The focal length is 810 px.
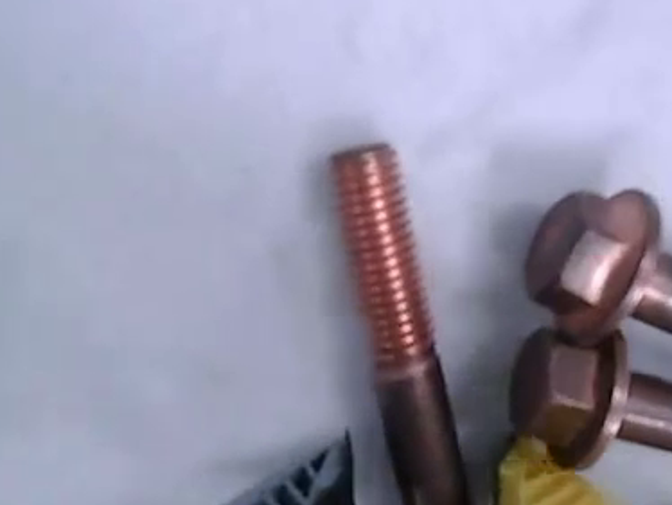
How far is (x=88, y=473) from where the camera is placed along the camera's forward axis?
13.8cm

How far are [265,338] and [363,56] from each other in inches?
1.80

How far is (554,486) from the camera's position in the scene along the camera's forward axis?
0.371ft

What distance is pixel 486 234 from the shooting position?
0.12m

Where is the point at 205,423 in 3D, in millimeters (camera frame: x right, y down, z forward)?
(-21, 28, 133)

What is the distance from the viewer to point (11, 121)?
0.399 ft

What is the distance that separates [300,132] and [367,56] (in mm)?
14

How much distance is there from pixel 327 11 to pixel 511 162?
3.3cm

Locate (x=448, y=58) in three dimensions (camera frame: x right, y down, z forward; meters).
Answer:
(0.016, -0.027, 0.114)

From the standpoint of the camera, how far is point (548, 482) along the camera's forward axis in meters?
0.11

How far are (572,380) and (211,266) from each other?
5.6cm

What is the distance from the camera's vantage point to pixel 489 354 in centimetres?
12.6

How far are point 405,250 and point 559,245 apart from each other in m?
0.02

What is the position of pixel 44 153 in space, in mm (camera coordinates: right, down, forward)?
(-42, -14, 122)

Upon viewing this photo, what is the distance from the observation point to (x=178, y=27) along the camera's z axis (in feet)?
0.38

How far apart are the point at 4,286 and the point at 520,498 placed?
0.08m

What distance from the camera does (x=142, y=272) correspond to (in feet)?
0.42

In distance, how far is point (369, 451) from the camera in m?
0.13
